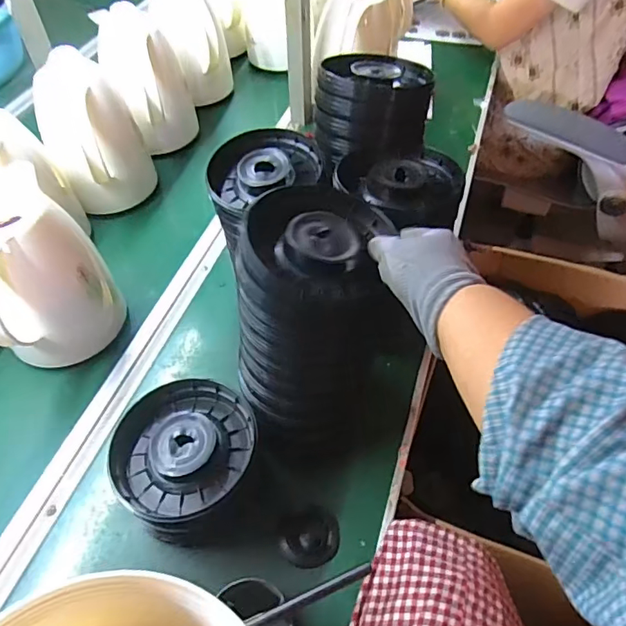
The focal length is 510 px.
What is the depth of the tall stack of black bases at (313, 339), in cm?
52.4
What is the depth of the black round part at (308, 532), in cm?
52.8
